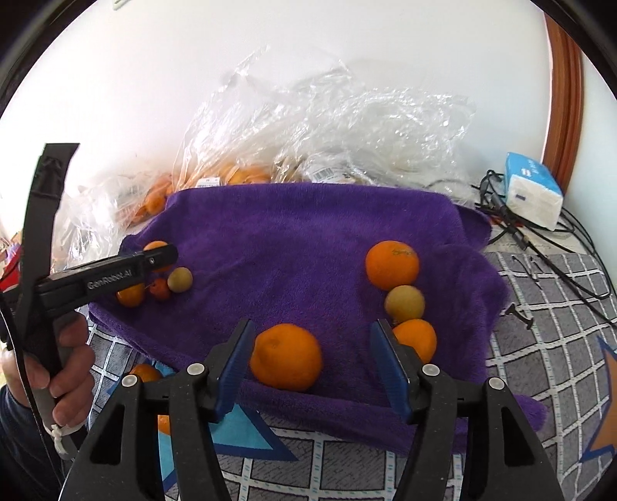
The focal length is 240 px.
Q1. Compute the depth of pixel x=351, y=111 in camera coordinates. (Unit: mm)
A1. About 261 mm

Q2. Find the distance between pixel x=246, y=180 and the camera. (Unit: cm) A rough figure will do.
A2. About 29 cm

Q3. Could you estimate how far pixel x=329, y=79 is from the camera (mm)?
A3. About 264 mm

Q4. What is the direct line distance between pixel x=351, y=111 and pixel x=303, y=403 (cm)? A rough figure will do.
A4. About 31 cm

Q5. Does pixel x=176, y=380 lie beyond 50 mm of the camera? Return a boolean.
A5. True

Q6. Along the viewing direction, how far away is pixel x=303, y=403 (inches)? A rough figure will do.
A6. About 4 in

